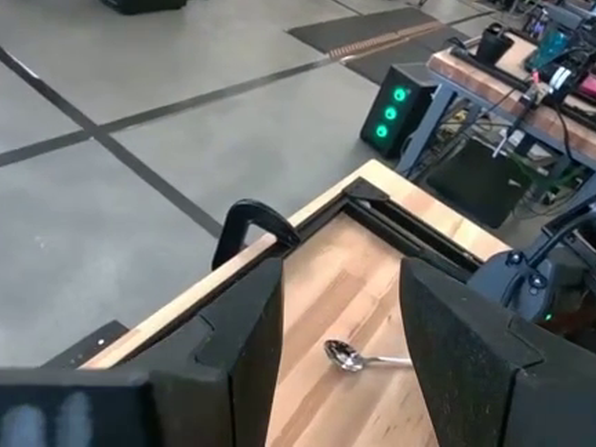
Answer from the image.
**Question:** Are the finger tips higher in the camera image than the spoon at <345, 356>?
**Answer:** Yep

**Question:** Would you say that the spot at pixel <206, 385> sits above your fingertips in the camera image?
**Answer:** Nope

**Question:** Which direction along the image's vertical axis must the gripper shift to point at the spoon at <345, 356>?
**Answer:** down

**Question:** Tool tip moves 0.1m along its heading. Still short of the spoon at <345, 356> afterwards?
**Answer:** Yep

